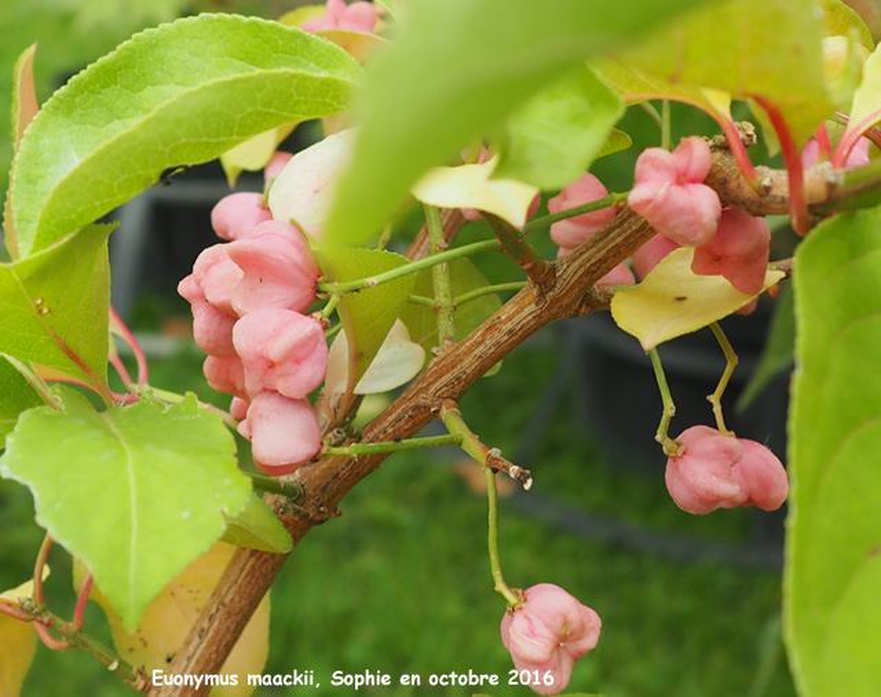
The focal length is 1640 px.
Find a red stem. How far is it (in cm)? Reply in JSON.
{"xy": [790, 167], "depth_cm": 15.2}
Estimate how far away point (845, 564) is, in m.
0.140
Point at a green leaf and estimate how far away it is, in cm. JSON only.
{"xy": [165, 115], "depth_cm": 15.4}
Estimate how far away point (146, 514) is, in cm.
14.8
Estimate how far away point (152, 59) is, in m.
0.165
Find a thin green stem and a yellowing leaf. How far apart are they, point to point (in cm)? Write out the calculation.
Thin green stem: pixel (490, 493), depth ≈ 17.0 cm
Yellowing leaf: pixel (677, 300), depth ≈ 17.2 cm
Offset in the image plane ≈ 2.8 cm
Depth offset = 17.2 − 17.0 = 0.2 cm
Total distance = √(offset in the image plane² + depth offset²) = √(2.8² + 0.2²) = 2.8 cm
